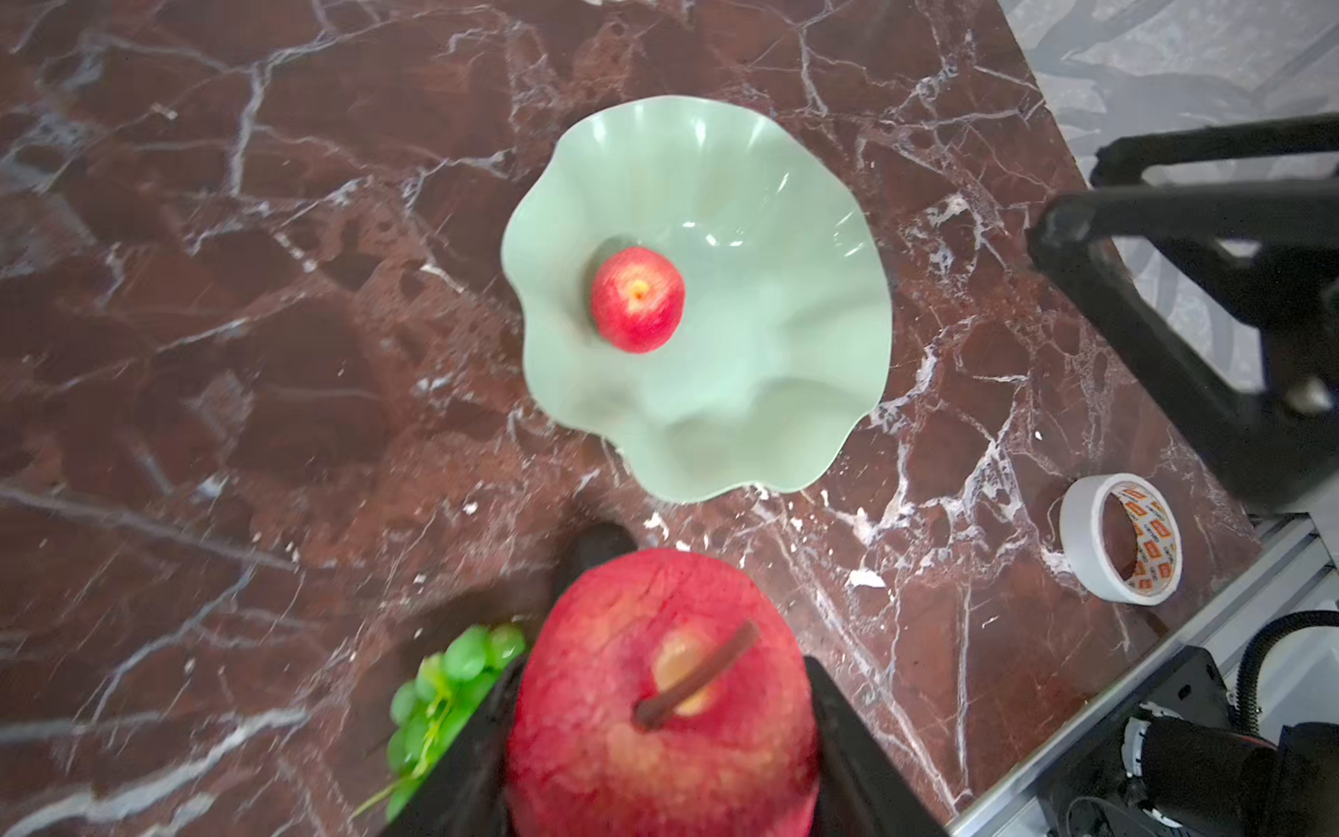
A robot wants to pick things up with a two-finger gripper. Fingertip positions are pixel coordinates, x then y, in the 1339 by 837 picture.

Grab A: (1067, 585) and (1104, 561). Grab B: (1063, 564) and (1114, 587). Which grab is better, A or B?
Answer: A

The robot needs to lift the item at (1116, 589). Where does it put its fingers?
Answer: [[1123, 559], [1145, 613]]

